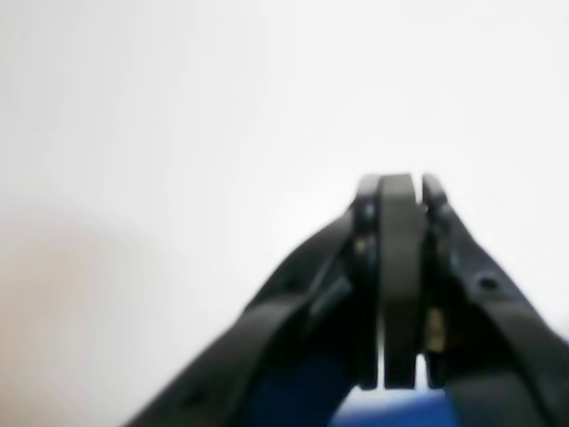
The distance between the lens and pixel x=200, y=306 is 21 cm.
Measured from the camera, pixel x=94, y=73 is 24 cm away.
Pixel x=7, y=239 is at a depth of 21 cm.
